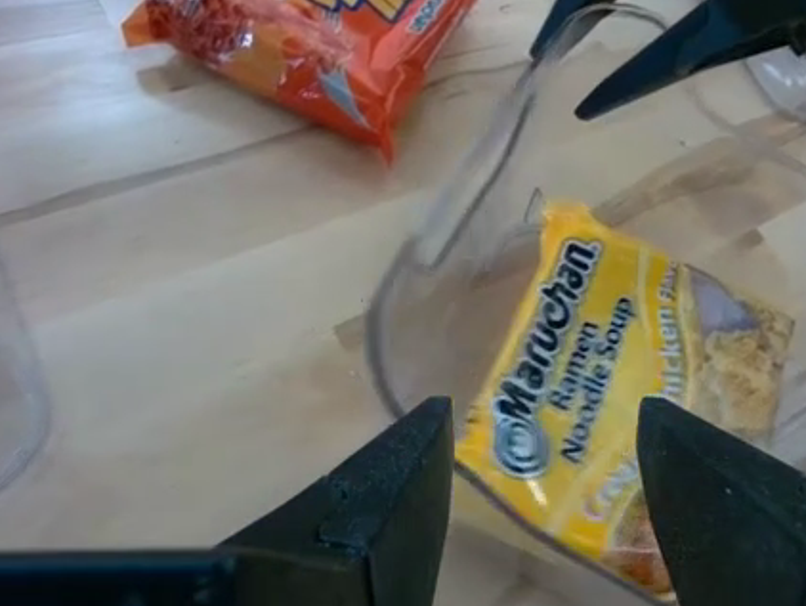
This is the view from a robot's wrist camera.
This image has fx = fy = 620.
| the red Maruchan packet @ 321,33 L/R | left |
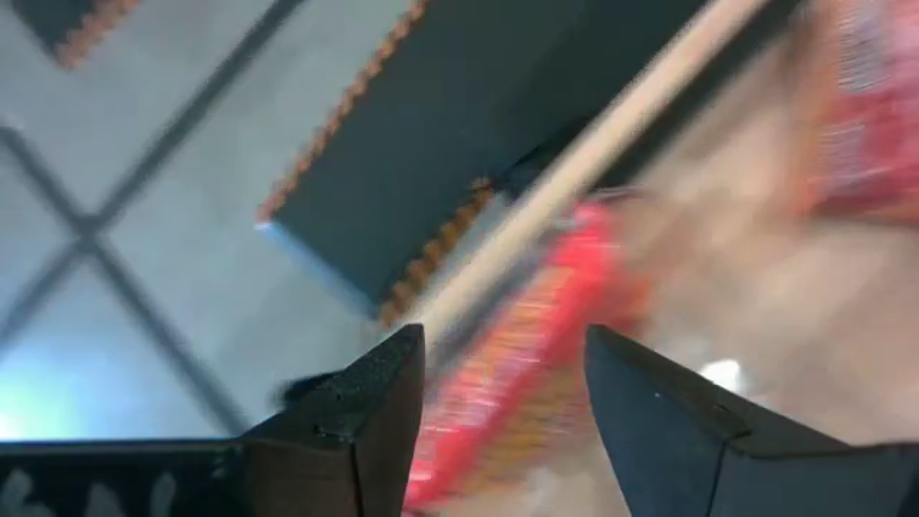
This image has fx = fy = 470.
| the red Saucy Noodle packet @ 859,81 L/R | right |
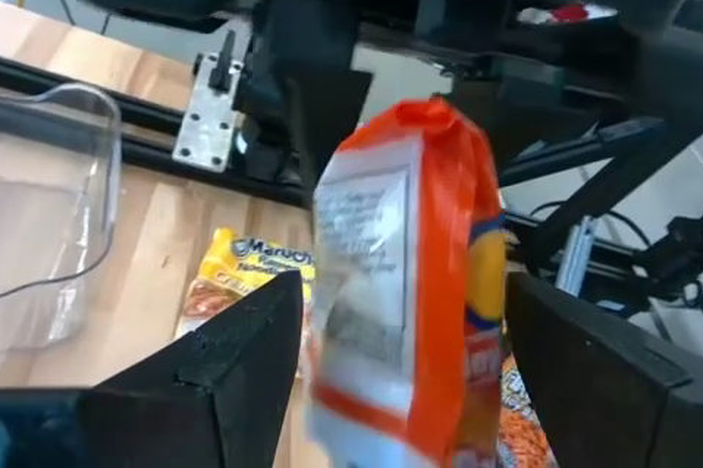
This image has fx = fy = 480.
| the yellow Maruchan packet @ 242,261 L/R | left |
